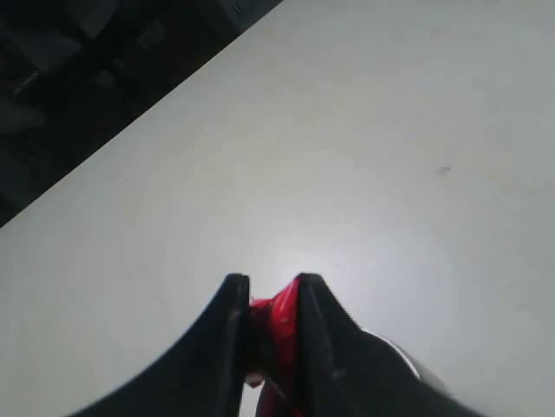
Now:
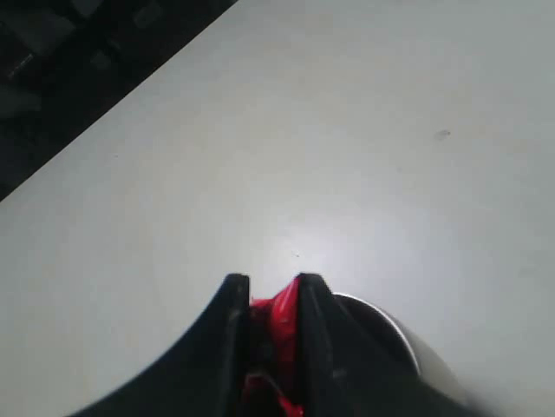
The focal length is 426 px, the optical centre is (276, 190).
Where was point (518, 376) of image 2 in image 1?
[515, 407]
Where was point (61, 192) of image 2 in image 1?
[69, 213]
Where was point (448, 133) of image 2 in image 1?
[448, 169]
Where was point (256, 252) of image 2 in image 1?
[263, 279]
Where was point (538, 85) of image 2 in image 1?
[533, 127]
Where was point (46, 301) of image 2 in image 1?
[54, 323]
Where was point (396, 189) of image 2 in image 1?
[399, 222]
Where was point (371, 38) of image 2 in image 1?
[374, 74]
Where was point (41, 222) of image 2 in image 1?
[49, 243]
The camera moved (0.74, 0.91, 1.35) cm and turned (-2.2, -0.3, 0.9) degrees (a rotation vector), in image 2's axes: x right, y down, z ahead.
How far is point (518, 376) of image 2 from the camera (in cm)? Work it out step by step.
Same point in image 1: (515, 407)
Lens distortion: small
Without the rotation = (515, 407) rotated by (2.2, 0.3, -0.9) degrees = (517, 384)
Disparity in y = 384 − 376 = 8 px, too small to triangulate
Depth ≈ 17.5 cm
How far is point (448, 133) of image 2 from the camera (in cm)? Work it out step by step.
Same point in image 1: (448, 169)
Lens distortion: small
Without the rotation = (448, 169) rotated by (2.2, 0.3, -0.9) degrees = (451, 150)
Disparity in y = 150 − 133 = 17 px
Pixels from centre = 150 − 190 = -40 px
Depth = (focal length × move down − pixels from centre × move ahead) ÷ disparity = (426 × 0.91 − (-40) × 1.35) ÷ 17 = (387.66 − (-54)) ÷ 17 = 441.66 ÷ 17 = 26.0 cm
